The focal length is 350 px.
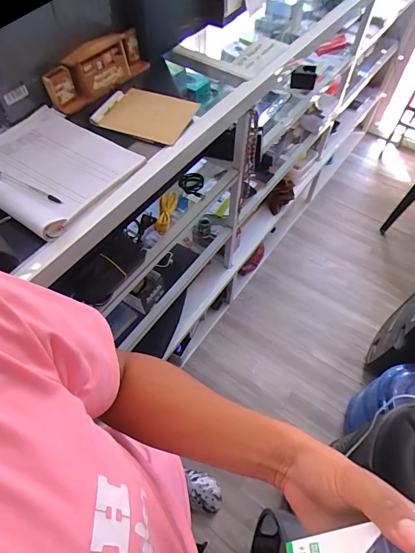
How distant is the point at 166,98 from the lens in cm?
64.5

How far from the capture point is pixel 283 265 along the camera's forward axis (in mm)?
1722

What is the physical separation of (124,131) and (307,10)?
41.46 inches

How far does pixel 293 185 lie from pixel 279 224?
0.327 metres

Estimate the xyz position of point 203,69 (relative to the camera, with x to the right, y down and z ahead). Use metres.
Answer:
(-0.009, -0.447, 0.754)

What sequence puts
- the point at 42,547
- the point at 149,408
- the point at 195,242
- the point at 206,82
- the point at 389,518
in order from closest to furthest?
the point at 42,547 → the point at 389,518 → the point at 149,408 → the point at 206,82 → the point at 195,242

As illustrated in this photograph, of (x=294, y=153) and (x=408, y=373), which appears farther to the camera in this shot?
(x=294, y=153)

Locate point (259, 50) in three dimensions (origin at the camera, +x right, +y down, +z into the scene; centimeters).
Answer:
(11.3, -49.1, 76.0)

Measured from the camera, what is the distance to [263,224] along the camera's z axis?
1.452 meters

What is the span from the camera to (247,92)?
0.692 meters

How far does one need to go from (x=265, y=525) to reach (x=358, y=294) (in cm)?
107.9

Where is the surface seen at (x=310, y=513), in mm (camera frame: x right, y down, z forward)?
(85, 195, 288)

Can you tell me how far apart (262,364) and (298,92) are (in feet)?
3.310

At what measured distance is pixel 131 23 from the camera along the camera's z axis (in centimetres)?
65.5

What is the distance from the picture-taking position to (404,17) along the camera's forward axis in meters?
1.614

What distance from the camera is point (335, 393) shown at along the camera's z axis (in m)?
1.367

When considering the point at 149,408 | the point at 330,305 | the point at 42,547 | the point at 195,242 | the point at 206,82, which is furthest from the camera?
the point at 330,305

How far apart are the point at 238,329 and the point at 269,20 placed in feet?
3.635

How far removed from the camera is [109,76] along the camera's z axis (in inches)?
25.02

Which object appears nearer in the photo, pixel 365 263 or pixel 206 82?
pixel 206 82

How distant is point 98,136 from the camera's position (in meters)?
0.606

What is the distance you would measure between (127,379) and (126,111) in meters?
0.487

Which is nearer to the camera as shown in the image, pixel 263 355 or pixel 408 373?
pixel 408 373
